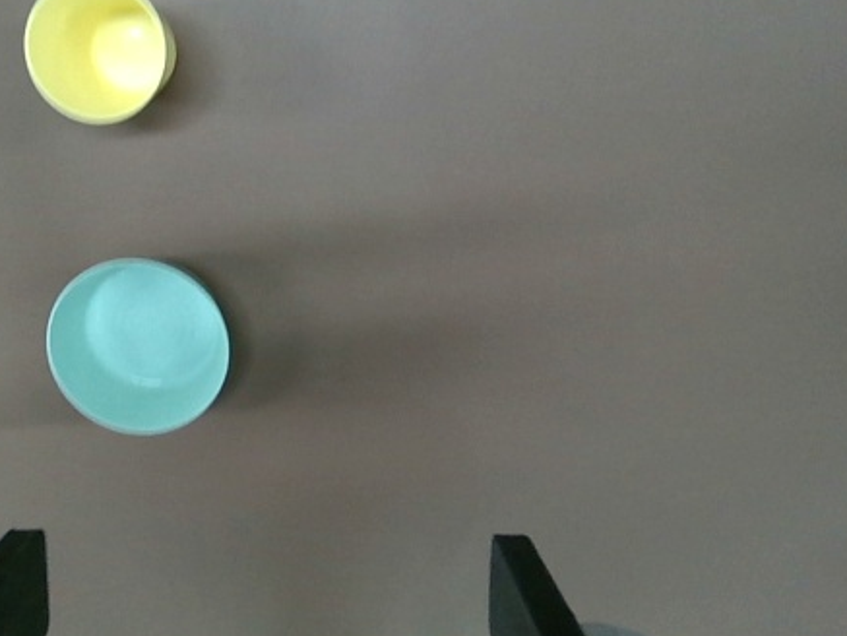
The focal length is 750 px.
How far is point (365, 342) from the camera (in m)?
0.537
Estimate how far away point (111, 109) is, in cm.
43.9
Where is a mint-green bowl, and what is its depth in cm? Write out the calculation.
Pixel: (140, 349)
Edges: (47, 346), (229, 346)
Apparent size = 229 − 47 = 182 px
Real size ≈ 12.3 cm
Depth = focal length × real size ÷ apparent size = 750 × 12.3 ÷ 182 = 50.7 cm
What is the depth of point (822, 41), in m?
0.480
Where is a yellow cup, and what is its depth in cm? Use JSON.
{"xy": [101, 49], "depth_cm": 48.4}
